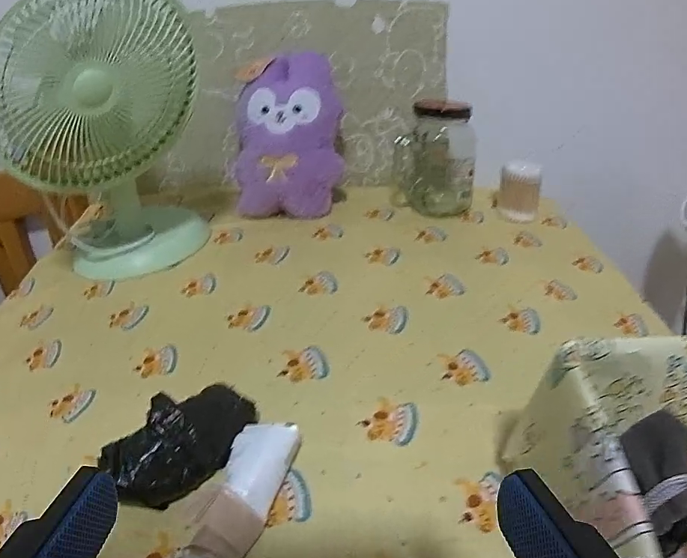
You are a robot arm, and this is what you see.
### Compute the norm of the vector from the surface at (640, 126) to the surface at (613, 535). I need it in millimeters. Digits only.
732

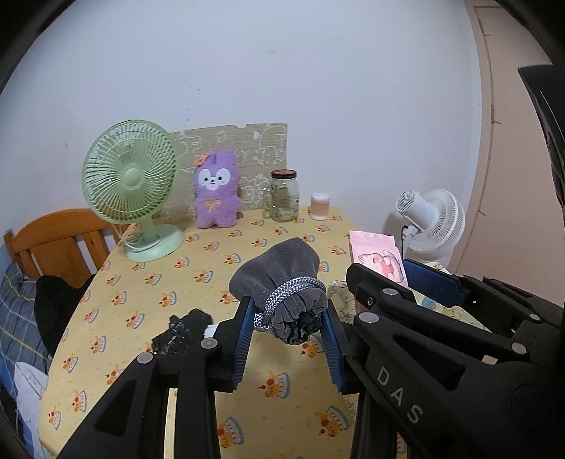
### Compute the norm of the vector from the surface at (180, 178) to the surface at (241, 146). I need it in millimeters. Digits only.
212

